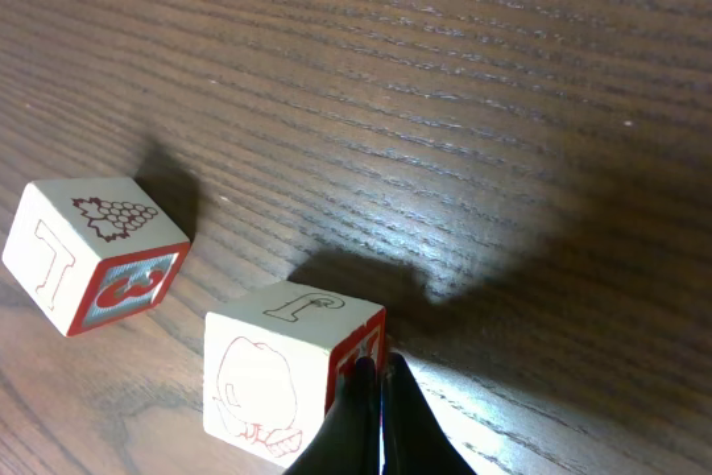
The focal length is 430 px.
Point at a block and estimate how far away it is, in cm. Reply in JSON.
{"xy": [96, 246], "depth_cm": 10.4}
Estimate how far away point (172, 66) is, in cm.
12.1
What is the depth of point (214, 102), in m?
0.117
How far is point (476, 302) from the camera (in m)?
0.097
